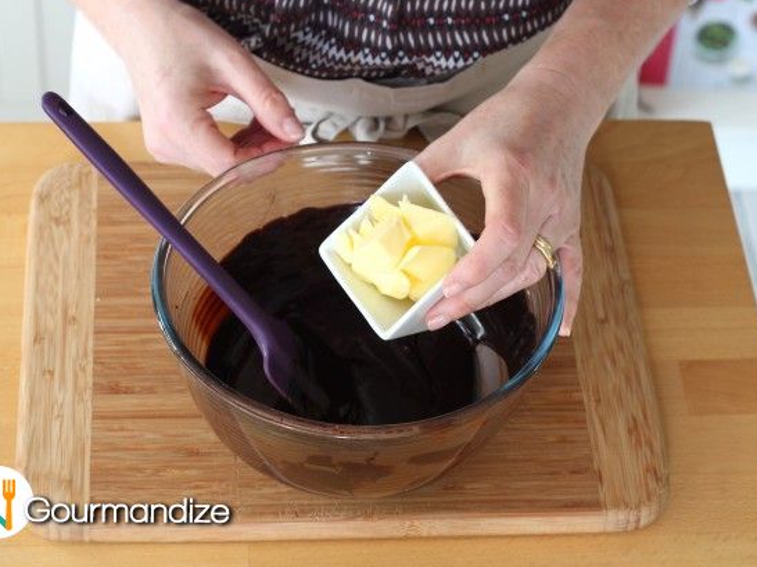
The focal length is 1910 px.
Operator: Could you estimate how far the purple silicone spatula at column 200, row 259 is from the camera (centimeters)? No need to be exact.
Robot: About 105 centimeters.
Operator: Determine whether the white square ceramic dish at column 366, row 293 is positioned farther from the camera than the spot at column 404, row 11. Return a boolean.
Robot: False
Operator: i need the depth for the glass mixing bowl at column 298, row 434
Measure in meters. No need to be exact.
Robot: About 1.01 meters.
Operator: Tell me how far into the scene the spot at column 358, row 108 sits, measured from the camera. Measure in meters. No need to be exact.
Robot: About 1.29 meters.
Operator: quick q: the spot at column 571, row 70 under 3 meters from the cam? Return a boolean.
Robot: True
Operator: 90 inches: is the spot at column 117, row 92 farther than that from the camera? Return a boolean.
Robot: False
